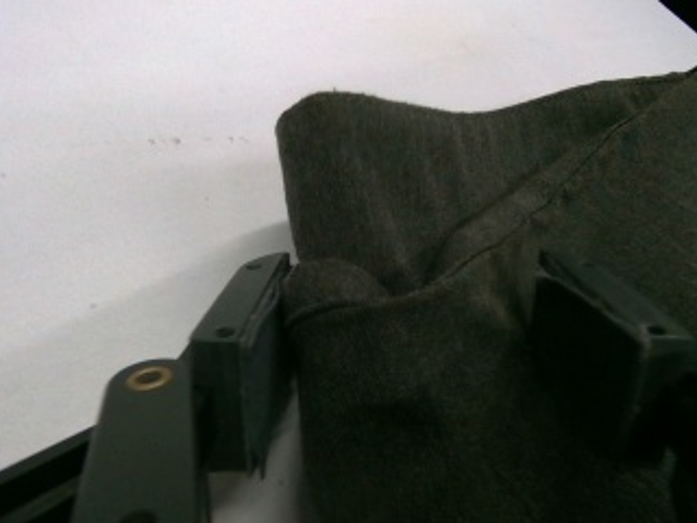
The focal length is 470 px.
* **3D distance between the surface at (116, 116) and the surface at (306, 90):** 6.2 cm.
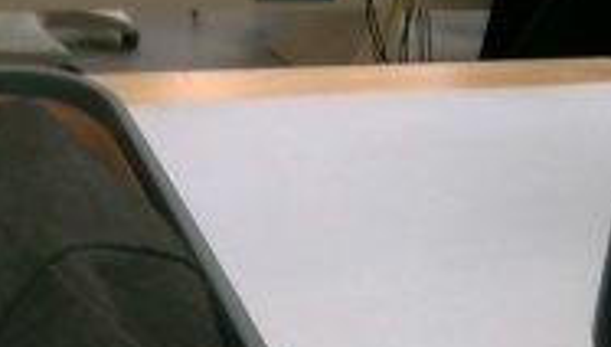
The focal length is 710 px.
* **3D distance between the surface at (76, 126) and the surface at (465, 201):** 24.2 cm.
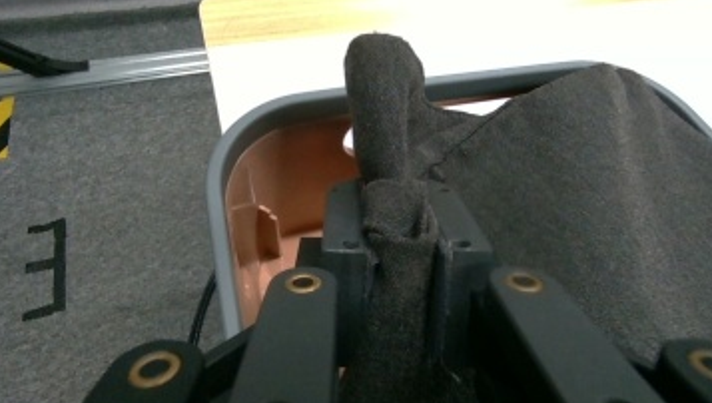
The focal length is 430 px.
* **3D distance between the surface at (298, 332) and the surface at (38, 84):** 131.0 cm.
